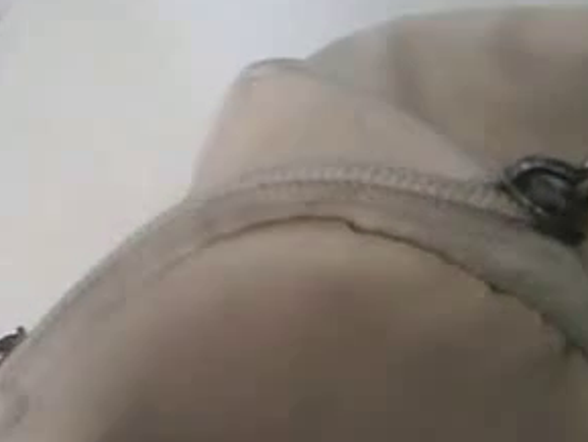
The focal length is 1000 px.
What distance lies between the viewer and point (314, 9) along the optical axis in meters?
0.543

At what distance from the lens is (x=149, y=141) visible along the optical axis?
51.2 cm

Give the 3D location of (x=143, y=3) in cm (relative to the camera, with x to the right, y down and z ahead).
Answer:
(-9.2, -13.2, 61.2)

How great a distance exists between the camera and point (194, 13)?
0.584 m

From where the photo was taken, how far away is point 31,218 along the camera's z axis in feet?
1.638

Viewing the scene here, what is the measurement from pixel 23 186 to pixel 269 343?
17.06 inches

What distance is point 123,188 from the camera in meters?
0.491

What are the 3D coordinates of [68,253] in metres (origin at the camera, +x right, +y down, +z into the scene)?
(-0.107, 0.015, 0.470)

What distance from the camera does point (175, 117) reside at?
51.8 centimetres

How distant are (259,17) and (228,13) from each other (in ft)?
0.077

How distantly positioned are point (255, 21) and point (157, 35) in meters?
0.062

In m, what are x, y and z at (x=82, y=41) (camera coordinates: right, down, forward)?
(-0.129, -0.109, 0.608)

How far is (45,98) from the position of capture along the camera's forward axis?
0.576 metres

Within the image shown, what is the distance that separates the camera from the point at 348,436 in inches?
4.43

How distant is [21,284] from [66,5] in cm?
24.8

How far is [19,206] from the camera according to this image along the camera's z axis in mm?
510
